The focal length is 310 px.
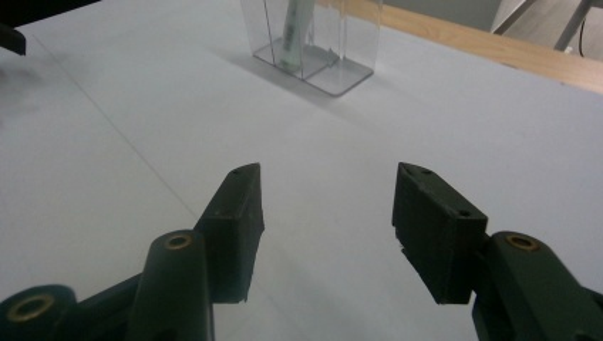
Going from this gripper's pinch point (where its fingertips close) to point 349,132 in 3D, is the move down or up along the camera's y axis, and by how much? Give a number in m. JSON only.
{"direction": "up", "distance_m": 0.036}

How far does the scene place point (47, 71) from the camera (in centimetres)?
34.9

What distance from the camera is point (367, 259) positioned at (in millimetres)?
176

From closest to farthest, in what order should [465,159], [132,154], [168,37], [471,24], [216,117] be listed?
1. [465,159]
2. [132,154]
3. [216,117]
4. [168,37]
5. [471,24]

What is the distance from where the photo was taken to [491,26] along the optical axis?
1.44 metres

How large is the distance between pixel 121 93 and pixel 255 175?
0.932ft

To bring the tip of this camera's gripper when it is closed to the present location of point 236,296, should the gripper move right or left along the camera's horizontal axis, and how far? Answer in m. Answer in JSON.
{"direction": "left", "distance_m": 0.025}

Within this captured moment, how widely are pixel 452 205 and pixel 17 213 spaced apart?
0.28 m

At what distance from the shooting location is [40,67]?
35.6 centimetres

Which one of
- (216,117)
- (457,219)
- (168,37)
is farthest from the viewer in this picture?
(168,37)

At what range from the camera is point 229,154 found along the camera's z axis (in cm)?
24.0

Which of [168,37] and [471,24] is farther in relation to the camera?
[471,24]

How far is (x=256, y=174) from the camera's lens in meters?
0.10

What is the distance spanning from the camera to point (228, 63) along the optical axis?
13.13 inches

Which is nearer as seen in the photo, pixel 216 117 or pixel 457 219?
pixel 457 219

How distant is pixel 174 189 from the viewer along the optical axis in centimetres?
22.0

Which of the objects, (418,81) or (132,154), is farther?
(418,81)

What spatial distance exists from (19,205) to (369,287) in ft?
0.82

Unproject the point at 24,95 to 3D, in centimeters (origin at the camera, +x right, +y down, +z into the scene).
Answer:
(-28.7, -7.7, 32.0)

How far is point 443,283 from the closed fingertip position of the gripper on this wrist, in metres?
0.05

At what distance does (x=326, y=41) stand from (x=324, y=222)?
0.14 meters

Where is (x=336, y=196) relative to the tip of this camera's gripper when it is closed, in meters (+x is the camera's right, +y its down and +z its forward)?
(0.015, 0.011, 0.094)

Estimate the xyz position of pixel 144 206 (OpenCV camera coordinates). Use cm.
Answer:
(-10.8, 2.5, 21.2)

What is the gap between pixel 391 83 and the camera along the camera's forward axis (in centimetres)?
28.7

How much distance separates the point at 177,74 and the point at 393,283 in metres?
0.29

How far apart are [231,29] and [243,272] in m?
0.38

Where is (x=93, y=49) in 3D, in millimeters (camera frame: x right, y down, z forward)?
(-256, -150, 378)
